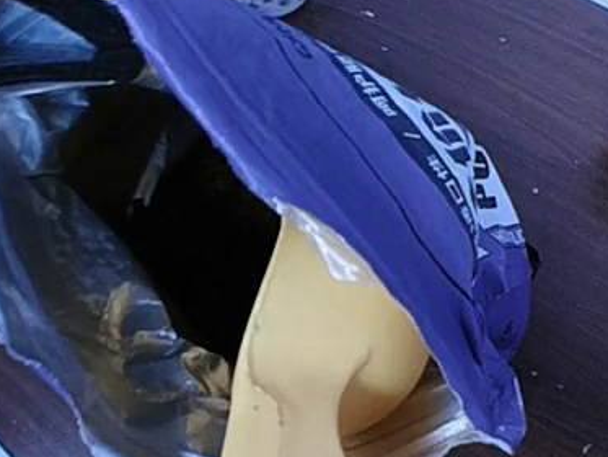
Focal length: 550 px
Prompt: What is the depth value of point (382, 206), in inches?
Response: Maybe 5.4 in.

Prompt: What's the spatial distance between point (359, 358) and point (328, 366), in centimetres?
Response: About 0.8 cm, straight-line.

